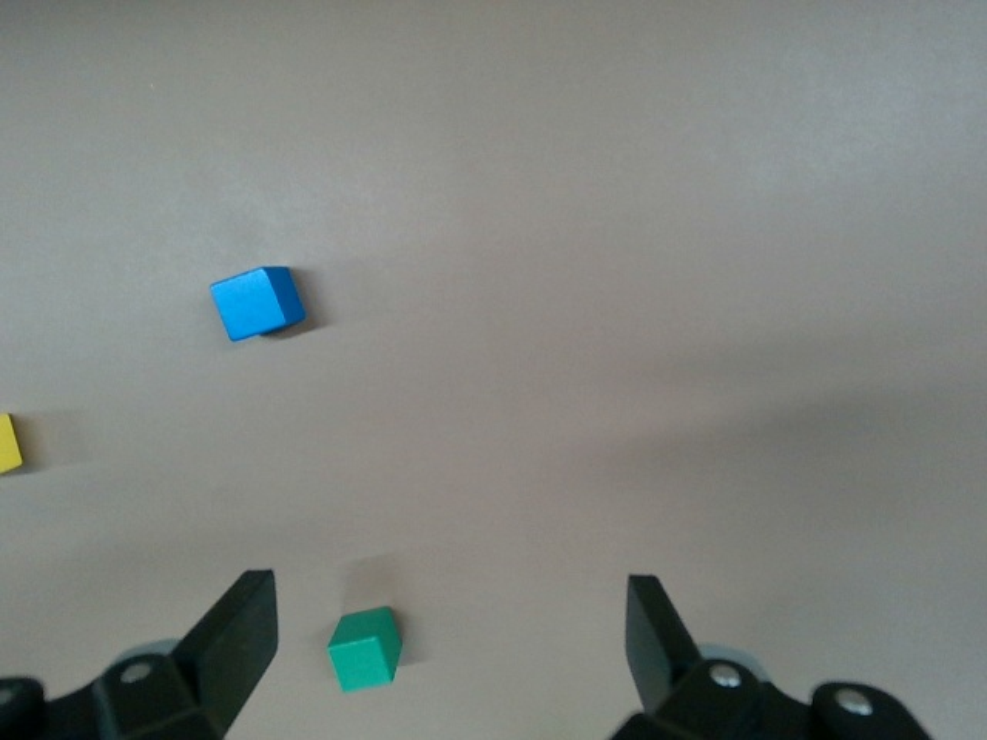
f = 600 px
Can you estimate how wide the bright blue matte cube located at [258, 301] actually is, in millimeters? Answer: 62 millimeters
